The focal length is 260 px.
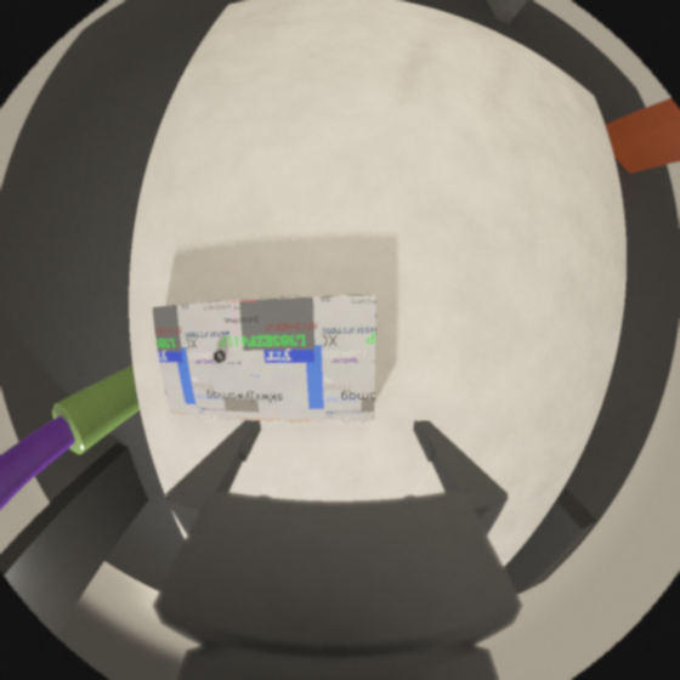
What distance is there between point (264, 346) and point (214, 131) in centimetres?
22.0

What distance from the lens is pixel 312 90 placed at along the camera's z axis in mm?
163

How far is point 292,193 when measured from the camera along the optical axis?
0.19 meters

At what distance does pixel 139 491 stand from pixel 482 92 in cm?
233.5

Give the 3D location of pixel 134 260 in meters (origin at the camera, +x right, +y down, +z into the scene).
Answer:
(-0.212, -0.082, 0.194)

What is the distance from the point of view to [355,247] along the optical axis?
19.9cm

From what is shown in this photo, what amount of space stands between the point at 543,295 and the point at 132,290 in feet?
1.41

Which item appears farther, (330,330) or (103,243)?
(103,243)

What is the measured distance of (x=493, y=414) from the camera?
0.23m

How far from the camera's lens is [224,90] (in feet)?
0.52

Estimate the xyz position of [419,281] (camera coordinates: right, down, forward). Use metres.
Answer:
(0.067, -0.050, 0.205)

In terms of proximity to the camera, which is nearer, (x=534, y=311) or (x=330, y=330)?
(x=330, y=330)

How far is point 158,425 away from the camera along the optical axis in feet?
0.76

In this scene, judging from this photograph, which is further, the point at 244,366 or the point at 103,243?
the point at 103,243

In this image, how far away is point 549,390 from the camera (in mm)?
232

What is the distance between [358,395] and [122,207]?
1566 mm

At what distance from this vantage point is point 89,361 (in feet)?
3.45
